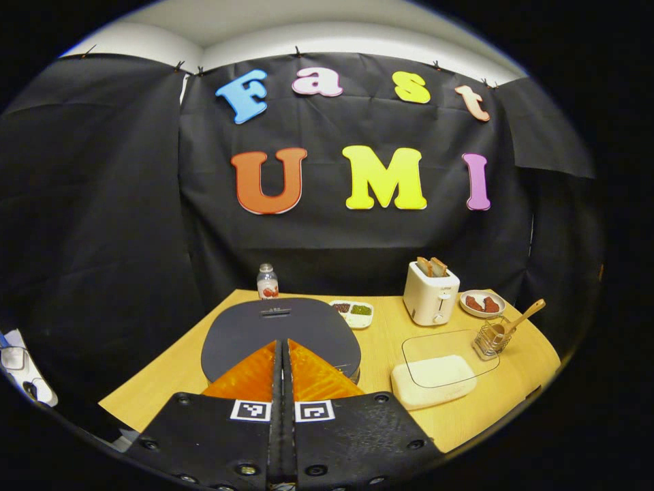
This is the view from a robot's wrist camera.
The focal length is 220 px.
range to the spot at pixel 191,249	32 in
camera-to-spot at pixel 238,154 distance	30 in
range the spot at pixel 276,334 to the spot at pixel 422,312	18 in
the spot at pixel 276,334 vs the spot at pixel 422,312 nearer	the spot at pixel 276,334
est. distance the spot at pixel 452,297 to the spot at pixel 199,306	40 in
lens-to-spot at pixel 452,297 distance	21 in
